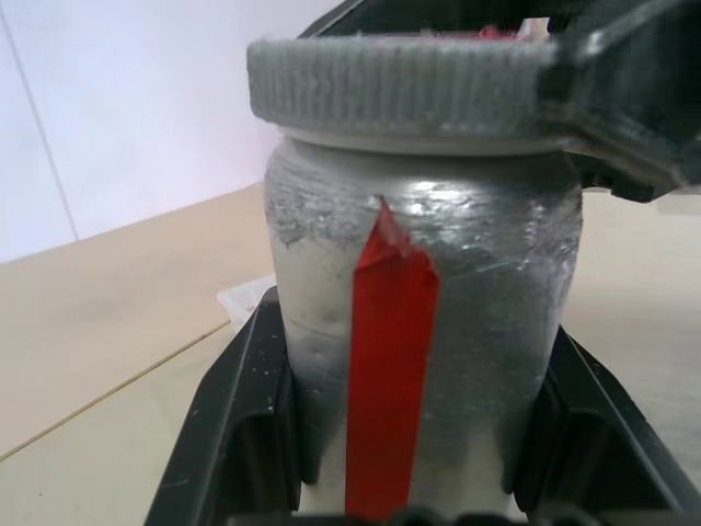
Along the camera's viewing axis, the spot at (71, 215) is 540 mm out.
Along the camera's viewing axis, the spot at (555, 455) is 61 mm out.
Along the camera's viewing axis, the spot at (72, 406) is 233 mm out.
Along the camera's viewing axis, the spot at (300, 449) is 70 mm out.
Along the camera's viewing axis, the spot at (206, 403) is 60 mm out.
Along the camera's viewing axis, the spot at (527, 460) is 67 mm out.
